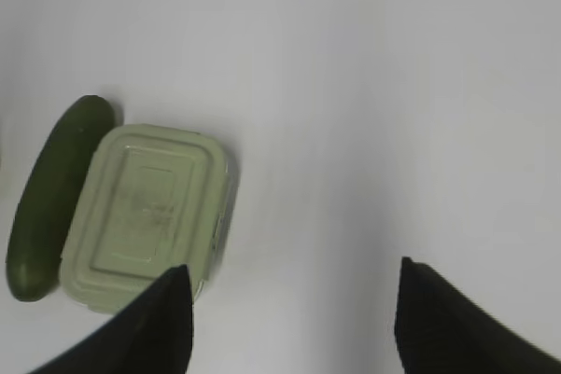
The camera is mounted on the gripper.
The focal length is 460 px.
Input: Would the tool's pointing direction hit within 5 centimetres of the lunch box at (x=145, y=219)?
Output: no
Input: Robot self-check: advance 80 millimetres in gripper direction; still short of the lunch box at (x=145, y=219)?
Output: yes
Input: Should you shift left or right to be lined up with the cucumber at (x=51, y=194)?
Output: left
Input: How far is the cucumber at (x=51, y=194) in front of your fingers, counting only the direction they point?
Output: approx. 23.4 centimetres
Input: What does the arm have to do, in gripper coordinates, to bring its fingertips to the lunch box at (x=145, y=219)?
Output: 10.8 centimetres left; 8.0 centimetres down; 20.7 centimetres forward
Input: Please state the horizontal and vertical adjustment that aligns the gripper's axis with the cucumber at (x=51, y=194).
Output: 18.5 centimetres left; 7.0 centimetres down
